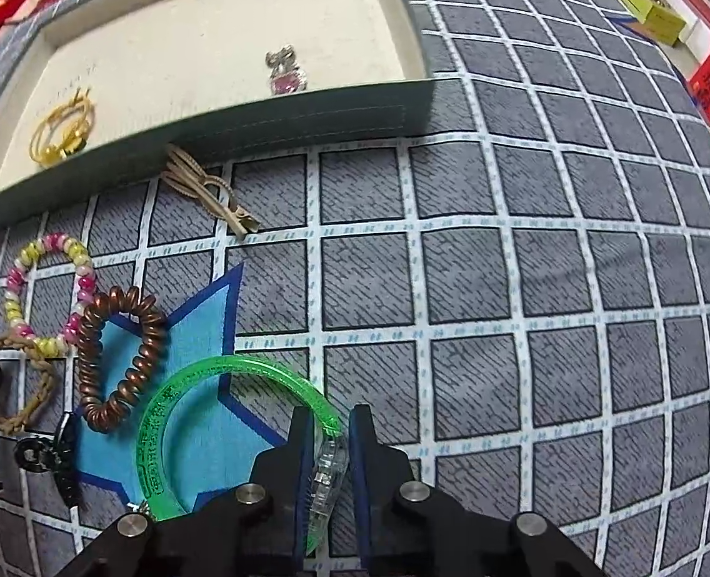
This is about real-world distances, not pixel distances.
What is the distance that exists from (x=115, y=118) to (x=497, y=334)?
0.23m

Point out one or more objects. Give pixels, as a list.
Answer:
- green bangle (189, 427)

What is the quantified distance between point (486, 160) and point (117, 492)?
217 millimetres

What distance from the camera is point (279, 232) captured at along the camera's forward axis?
0.15 m

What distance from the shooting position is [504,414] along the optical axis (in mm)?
129

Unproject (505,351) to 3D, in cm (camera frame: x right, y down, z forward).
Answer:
(5.7, 2.2, 13.6)

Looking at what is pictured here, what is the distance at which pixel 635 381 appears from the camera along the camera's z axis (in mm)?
130

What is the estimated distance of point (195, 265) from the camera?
0.15m

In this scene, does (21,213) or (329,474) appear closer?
(329,474)

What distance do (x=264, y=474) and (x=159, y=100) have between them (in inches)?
7.78

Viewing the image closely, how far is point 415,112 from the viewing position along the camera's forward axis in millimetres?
148

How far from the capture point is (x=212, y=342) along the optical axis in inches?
5.51

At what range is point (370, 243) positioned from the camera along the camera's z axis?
0.15 metres

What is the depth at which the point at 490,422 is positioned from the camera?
0.421 feet

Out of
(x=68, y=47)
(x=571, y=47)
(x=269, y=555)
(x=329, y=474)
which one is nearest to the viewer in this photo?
(x=269, y=555)

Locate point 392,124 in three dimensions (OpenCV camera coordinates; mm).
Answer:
(17, -71, 155)

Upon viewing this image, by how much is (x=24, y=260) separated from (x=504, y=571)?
24.2cm

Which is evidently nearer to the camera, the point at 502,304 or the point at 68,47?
the point at 502,304
